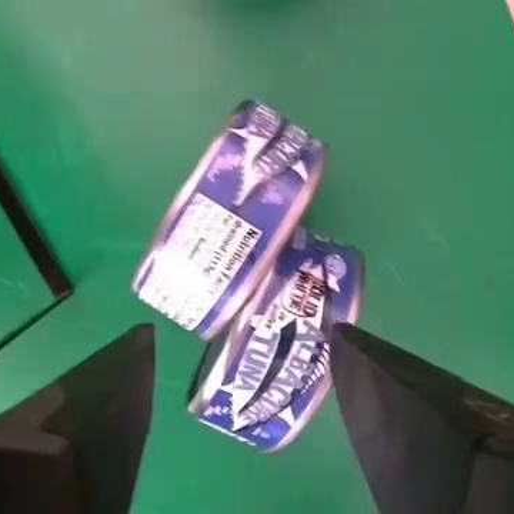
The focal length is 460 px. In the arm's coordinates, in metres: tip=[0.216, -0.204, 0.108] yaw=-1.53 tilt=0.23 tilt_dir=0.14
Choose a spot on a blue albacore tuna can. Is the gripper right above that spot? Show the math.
Blue albacore tuna can: pixel (232, 219)
Where the gripper would land: (239, 313)
Offset right in the image ~ -0.003 m
Offset up in the image ~ 0.029 m
Image right, in the arm's axes = (cos(yaw), sin(yaw)) = (cos(-1.53), sin(-1.53)) = (0.041, -0.999)
Image up, in the arm's axes = (-sin(yaw), cos(yaw)) = (0.999, 0.041)
Move = offset right * image right + offset up * image up = -0.003 * (0.041, -0.999) + 0.029 * (0.999, 0.041) = (0.029, 0.004) m
Target = tip + move = (0.216, -0.204) + (0.029, 0.004) = (0.245, -0.200) m
Distance to move = sqrt(0.029**2 + 0.004**2) = 0.029 m
Lined up (within 0.02 m)? 0.029 >= 0.02, so no
